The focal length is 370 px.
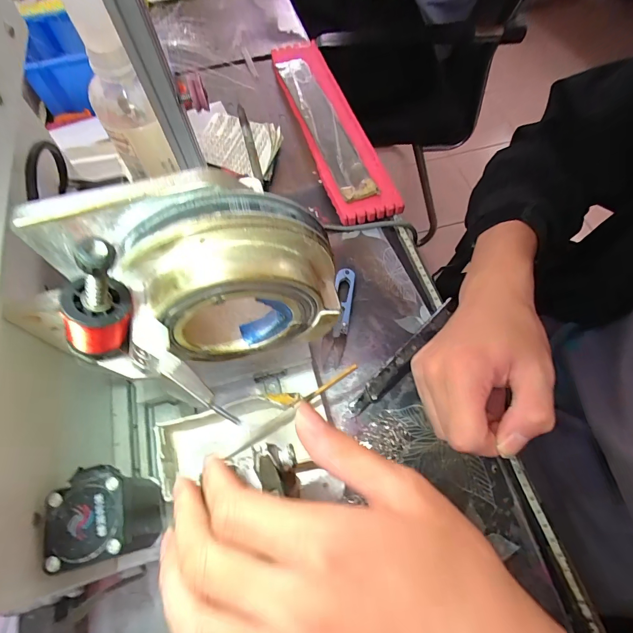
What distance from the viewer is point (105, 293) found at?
0.548ft

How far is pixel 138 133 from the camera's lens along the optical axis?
1.154 ft

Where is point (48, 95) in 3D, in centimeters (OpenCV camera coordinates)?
(-32.1, -26.5, 44.3)

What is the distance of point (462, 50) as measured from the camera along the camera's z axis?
679 millimetres

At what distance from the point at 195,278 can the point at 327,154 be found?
33.3 centimetres

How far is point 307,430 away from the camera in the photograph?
0.553ft

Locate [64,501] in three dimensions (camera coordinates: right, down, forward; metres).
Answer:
(-0.139, 0.102, 0.205)

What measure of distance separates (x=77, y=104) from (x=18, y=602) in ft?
1.721

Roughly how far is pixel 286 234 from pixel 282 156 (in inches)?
13.34

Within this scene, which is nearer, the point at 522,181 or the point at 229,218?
the point at 229,218

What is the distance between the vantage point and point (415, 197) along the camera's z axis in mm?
1445

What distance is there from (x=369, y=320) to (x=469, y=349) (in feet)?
0.478

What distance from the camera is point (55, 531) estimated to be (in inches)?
7.82

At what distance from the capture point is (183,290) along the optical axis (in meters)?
0.167

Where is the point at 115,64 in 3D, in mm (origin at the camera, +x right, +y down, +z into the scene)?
(-168, -210, 308)

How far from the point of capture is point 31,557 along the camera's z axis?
20.3 centimetres

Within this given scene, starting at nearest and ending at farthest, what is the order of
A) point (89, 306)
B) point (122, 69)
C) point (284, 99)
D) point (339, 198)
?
point (89, 306), point (122, 69), point (339, 198), point (284, 99)

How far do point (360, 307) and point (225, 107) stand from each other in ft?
1.137

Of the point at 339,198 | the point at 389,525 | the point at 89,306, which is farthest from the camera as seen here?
the point at 339,198

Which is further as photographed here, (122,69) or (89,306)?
(122,69)

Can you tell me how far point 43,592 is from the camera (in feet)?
0.652

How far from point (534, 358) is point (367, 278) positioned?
0.197 m
